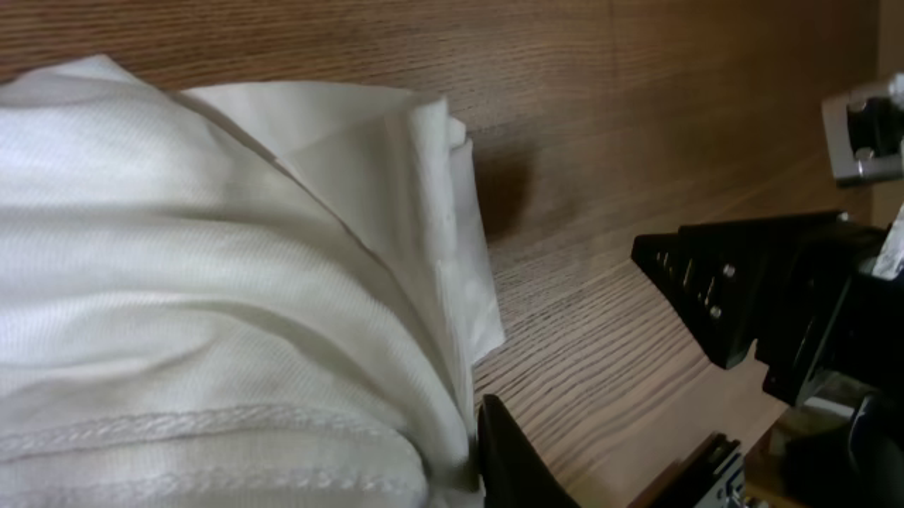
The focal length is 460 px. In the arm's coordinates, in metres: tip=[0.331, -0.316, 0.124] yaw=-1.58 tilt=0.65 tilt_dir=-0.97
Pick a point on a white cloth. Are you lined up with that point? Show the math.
White cloth: pixel (151, 195)
Going straight down, the gripper lands at: (292, 301)
Gap right in the picture: about -0.052 m
Gap up in the picture: about 0.047 m
Picture right, in the arm's axes = (cos(yaw), sin(yaw)) = (cos(-1.58), sin(-1.58)) = (-0.009, -1.000)
Picture up, in the arm's axes = (-sin(yaw), cos(yaw)) = (1.000, -0.009)
Move = gap right * picture right + gap up * picture up = -0.052 * (-0.009, -1.000) + 0.047 * (1.000, -0.009) = (0.047, 0.052) m
New position = tip + move = (0.331, -0.316) + (0.047, 0.052) = (0.378, -0.264) m
Length of the move = sqrt(0.047^2 + 0.052^2) = 0.070 m
Lined up (within 0.02 m)? 0.070 >= 0.02, so no
